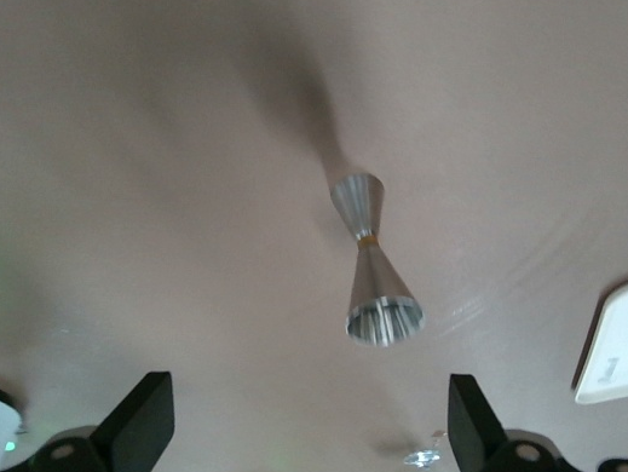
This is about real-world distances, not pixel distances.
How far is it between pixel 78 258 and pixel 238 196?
146mm

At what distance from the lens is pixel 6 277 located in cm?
39.6

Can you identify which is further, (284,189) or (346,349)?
(346,349)

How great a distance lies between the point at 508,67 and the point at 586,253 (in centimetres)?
23.7

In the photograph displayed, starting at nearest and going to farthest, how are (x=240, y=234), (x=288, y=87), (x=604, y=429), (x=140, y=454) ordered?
(x=140, y=454) < (x=288, y=87) < (x=240, y=234) < (x=604, y=429)

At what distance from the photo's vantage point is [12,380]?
1.691 feet

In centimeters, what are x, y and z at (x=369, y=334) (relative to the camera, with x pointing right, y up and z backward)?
(3.4, -6.0, -28.8)

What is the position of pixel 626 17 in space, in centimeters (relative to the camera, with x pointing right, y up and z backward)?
(18.7, 13.1, -26.5)

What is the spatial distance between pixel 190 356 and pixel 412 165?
0.32 meters

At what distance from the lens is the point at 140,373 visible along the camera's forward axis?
52.7 cm

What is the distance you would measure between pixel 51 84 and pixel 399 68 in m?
0.20

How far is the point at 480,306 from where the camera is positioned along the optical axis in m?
0.48

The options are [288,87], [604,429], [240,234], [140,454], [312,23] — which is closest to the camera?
[140,454]

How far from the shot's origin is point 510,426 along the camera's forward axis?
75.6 cm

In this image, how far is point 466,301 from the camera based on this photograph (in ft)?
1.56

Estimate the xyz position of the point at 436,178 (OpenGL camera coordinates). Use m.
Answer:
(0.093, 0.044, -0.350)

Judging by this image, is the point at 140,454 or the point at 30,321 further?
the point at 30,321

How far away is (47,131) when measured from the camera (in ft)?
0.98

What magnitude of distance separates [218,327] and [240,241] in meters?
0.13

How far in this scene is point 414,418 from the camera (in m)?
0.69

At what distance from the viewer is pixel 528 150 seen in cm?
33.6

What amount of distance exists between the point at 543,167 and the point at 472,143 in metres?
0.07

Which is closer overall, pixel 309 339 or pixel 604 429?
pixel 309 339
